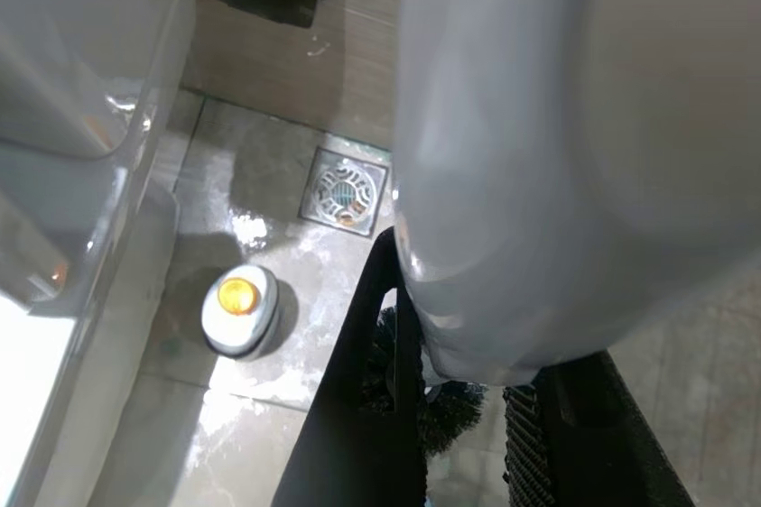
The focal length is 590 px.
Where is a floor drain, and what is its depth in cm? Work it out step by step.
Location: (344, 191)
Edge pixels: (308, 182), (378, 202)
Size in the image = √((378 − 308)² + (202 − 182)²) = 73 px
Physical size ≈ 9.6 cm
Depth = focal length × physical size ÷ size in the image = 590 × 9.6 ÷ 73 = 77.6 cm
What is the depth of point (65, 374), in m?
0.303
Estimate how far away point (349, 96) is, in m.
0.672
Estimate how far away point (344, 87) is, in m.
0.651
